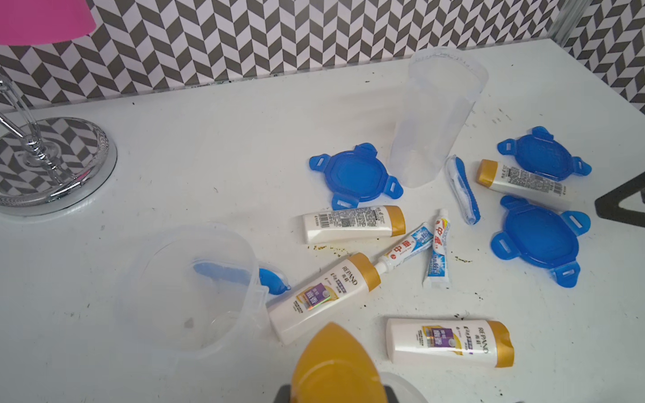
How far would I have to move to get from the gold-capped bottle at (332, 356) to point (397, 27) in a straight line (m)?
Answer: 0.636
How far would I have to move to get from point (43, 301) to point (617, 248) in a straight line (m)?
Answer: 0.668
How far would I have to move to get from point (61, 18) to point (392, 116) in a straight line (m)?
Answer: 0.414
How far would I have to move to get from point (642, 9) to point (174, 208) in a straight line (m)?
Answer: 0.882
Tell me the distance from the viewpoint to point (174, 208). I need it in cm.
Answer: 37.9
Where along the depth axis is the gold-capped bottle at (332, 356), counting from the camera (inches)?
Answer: 3.1
